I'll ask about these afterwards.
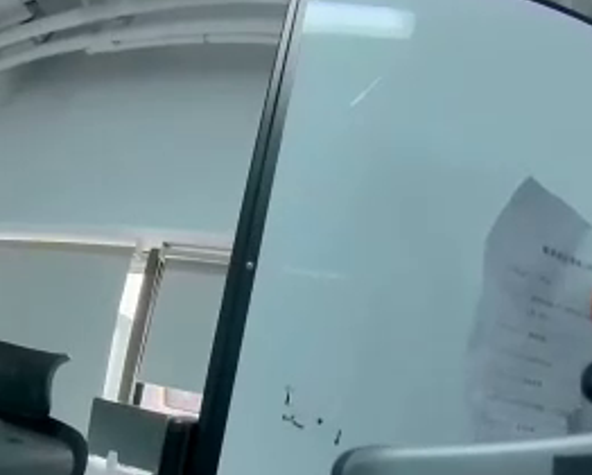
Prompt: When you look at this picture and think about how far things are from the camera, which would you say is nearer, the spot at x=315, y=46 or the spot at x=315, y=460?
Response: The spot at x=315, y=460.

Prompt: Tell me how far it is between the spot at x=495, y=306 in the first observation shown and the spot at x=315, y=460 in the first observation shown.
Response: 0.165 m.

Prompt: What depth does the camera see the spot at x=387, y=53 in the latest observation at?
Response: 0.337 m.

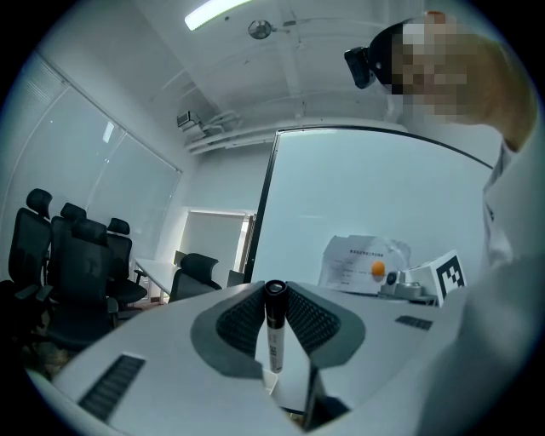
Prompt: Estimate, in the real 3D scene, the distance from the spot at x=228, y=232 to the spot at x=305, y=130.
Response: 1.636 m.

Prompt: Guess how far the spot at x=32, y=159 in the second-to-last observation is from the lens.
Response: 1.620 m.

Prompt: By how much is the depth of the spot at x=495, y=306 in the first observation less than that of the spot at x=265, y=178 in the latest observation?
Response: 0.145 m.

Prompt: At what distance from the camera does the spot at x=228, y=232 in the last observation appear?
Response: 1.755 m.

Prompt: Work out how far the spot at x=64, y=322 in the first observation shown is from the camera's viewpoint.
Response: 1.398 m.

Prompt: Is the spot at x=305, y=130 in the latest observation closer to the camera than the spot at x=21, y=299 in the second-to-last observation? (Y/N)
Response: Y.

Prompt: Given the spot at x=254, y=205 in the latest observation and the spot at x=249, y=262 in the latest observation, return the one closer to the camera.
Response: The spot at x=249, y=262 in the latest observation.

